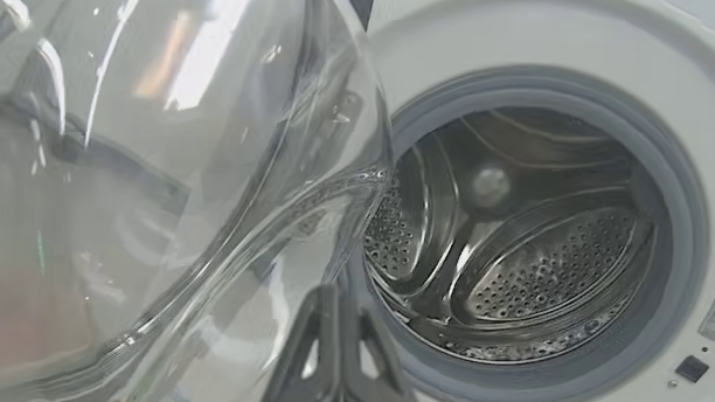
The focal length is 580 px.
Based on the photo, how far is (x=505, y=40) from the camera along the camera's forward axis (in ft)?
1.56

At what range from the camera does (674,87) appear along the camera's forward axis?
1.488 feet

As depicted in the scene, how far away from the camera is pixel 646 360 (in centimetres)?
52.0

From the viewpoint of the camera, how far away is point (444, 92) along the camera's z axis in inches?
19.47

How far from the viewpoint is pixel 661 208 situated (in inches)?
19.67

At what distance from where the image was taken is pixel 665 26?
43.4 cm

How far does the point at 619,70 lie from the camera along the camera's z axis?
1.508 feet

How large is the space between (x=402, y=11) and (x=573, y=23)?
133 millimetres

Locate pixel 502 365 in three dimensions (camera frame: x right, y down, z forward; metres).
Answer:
(0.144, 0.163, 0.570)

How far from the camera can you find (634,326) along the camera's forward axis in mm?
523

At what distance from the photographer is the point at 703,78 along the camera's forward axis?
44.5cm

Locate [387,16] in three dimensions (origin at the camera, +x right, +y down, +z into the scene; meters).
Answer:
(0.025, -0.151, 0.475)

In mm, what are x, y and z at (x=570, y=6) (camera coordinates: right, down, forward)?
(164, -149, 447)

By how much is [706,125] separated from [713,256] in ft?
0.37
